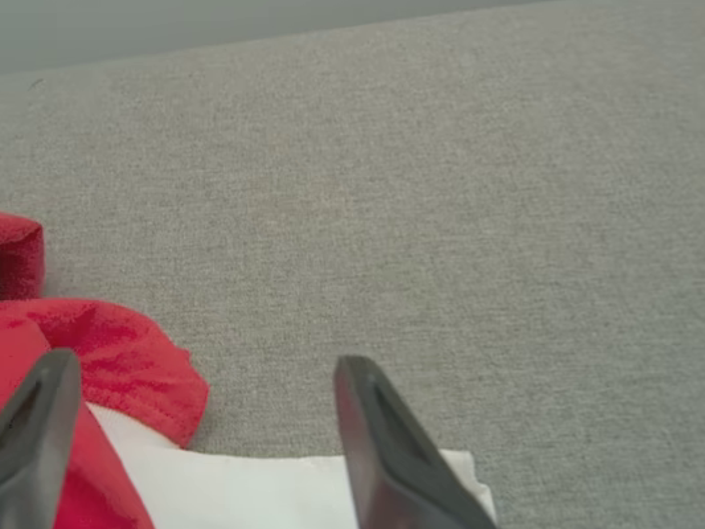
* **farther target (the point at [40, 27], the point at [266, 124]):** The point at [40, 27]
* **the point at [259, 91] distance from viewpoint:** 34.6 cm
* **depth reading for the point at [277, 60]:** 38.3 cm
* **farthest of the point at [114, 466] and the point at [553, 7]:** The point at [553, 7]
* **lens-to-point at [577, 139] distance:** 31.3 cm
